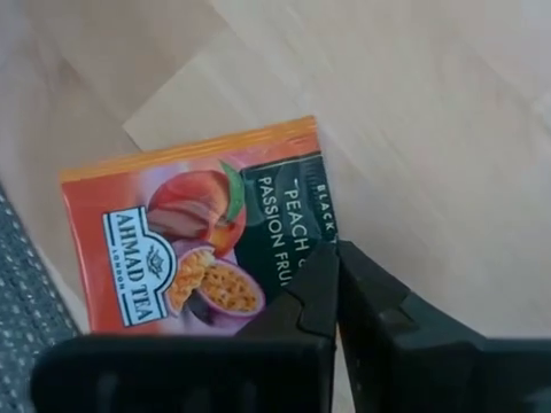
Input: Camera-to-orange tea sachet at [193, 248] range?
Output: That's 10.6 centimeters.
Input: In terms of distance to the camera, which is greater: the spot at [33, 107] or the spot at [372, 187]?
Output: The more distant is the spot at [33, 107].
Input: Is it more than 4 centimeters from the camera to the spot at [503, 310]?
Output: Yes.
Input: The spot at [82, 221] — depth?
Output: Roughly 11.1 centimeters from the viewpoint.
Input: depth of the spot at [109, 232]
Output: Maybe 10.9 centimeters.
